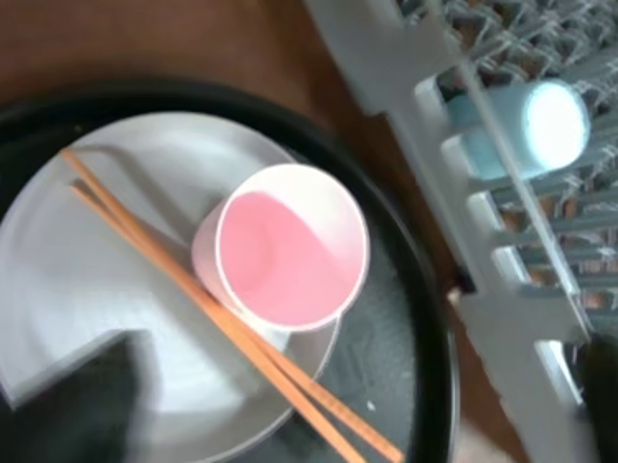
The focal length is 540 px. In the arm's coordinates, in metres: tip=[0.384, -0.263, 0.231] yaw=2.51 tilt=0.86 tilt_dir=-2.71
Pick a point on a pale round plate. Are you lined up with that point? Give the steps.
Pale round plate: pixel (71, 287)
Spot straight below the gripper: (147, 324)
Error right in the image: about -0.040 m
Error up in the image: about 0.019 m
Image right, in the arm's axes = (cos(yaw), sin(yaw)) = (cos(2.51), sin(2.51)) = (-0.807, 0.590)
Image up, in the arm's axes = (-sin(yaw), cos(yaw)) = (-0.590, -0.807)
Move = error right * image right + error up * image up = -0.040 * (-0.807, 0.590) + 0.019 * (-0.590, -0.807) = (0.021, -0.039) m
Target = tip + move = (0.384, -0.263) + (0.021, -0.039) = (0.405, -0.302) m
Distance to move = sqrt(0.021^2 + (-0.039)^2) = 0.044 m
Lined up (within 0.02 m)? 0.044 >= 0.02, so no
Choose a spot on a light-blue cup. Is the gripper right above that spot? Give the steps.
Light-blue cup: pixel (539, 107)
Spot straight below the gripper: (147, 324)
Error right in the image: about 0.200 m
Error up in the image: about 0.133 m
Image right, in the arm's axes = (cos(yaw), sin(yaw)) = (cos(2.51), sin(2.51)) = (-0.807, 0.590)
Image up, in the arm's axes = (-sin(yaw), cos(yaw)) = (-0.590, -0.807)
Move = error right * image right + error up * image up = 0.200 * (-0.807, 0.590) + 0.133 * (-0.590, -0.807) = (-0.240, 0.011) m
Target = tip + move = (0.384, -0.263) + (-0.240, 0.011) = (0.144, -0.252) m
Distance to move = sqrt((-0.240)^2 + 0.011^2) = 0.240 m
Lined up (within 0.02 m)? 0.240 >= 0.02, so no
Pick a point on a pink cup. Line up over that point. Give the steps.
Pink cup: pixel (280, 251)
Spot straight below the gripper: (147, 324)
Error right in the image: about 0.058 m
Error up in the image: about 0.040 m
Image right, in the arm's axes = (cos(yaw), sin(yaw)) = (cos(2.51), sin(2.51)) = (-0.807, 0.590)
Image up, in the arm's axes = (-sin(yaw), cos(yaw)) = (-0.590, -0.807)
Move = error right * image right + error up * image up = 0.058 * (-0.807, 0.590) + 0.040 * (-0.590, -0.807) = (-0.070, 0.002) m
Target = tip + move = (0.384, -0.263) + (-0.070, 0.002) = (0.314, -0.261) m
Distance to move = sqrt((-0.070)^2 + 0.002^2) = 0.070 m
Lined up to begin with (within 0.02 m)? 0.070 >= 0.02, so no
